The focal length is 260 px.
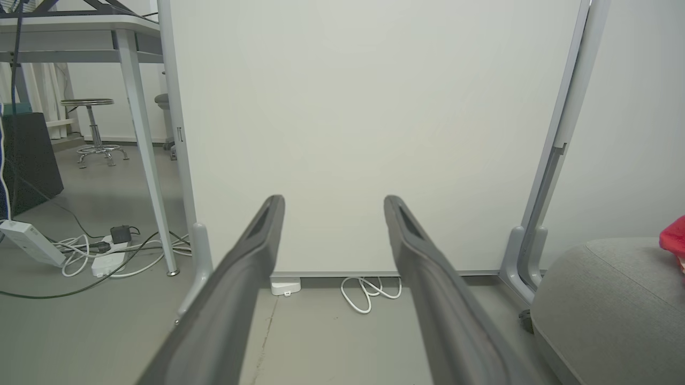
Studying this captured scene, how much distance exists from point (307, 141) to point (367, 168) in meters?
0.175

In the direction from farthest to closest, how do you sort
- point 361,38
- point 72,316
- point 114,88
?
point 114,88, point 72,316, point 361,38

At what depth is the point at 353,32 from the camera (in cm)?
59.7

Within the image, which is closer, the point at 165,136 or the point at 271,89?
the point at 271,89

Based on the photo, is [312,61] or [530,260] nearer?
[312,61]

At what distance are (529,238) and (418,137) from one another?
1.693ft

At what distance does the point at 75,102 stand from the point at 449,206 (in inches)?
114.22

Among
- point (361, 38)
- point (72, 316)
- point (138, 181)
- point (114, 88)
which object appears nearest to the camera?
point (361, 38)

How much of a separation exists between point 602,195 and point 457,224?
463 millimetres

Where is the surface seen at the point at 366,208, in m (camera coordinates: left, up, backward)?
(-0.070, -0.070, -0.749)

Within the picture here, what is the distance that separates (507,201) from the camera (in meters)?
0.768

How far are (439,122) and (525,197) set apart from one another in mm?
364

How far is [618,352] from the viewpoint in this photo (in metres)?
0.402

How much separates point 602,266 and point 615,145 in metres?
0.464

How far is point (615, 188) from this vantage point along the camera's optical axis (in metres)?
0.769

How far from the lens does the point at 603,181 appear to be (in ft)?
2.490

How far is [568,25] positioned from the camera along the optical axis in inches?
24.04

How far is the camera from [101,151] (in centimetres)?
234.1

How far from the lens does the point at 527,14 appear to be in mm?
600

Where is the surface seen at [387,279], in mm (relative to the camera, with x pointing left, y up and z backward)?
(-154, -333, -902)

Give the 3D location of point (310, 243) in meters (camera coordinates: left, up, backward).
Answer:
(0.095, -0.176, -0.779)

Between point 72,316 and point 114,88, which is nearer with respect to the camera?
point 72,316

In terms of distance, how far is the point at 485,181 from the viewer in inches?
29.17
